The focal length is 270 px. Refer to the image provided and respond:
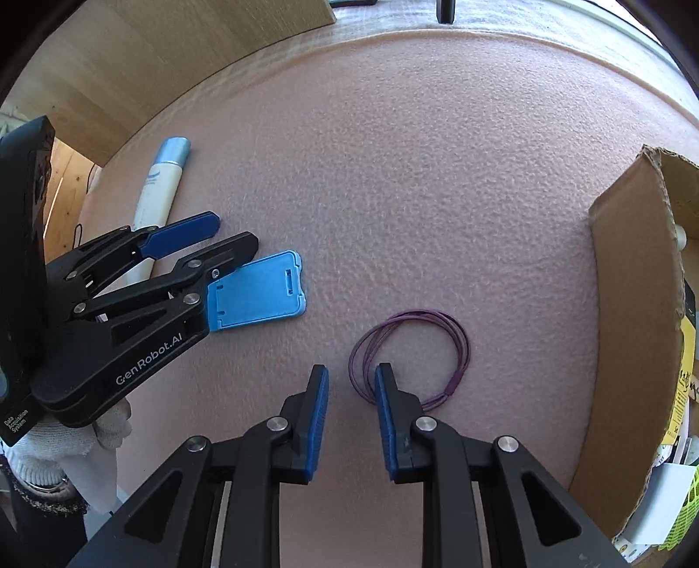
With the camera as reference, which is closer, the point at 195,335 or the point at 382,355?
the point at 195,335

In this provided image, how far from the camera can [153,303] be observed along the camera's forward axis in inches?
3.73

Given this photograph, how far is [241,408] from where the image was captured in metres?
0.151

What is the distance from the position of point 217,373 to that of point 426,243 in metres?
0.149

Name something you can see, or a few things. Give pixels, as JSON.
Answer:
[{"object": "open cardboard box", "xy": [634, 350]}]

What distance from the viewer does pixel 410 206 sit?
127mm

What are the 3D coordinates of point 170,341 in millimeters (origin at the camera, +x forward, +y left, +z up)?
(84, 67, -14)

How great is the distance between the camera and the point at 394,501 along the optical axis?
116 millimetres

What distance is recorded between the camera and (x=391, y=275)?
0.128m

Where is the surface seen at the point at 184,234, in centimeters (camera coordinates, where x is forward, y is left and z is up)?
(14.6, 10.7, 4.4)

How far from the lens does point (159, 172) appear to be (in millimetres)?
170

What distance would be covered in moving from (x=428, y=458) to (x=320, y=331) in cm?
8.6

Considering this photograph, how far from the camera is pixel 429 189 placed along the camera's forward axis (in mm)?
125

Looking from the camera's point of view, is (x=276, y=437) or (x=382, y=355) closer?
(x=276, y=437)

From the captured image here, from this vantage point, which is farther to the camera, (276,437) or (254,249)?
(254,249)

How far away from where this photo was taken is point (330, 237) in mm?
140

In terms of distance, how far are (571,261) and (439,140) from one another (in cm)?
9.5

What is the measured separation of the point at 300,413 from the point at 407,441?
3.5cm
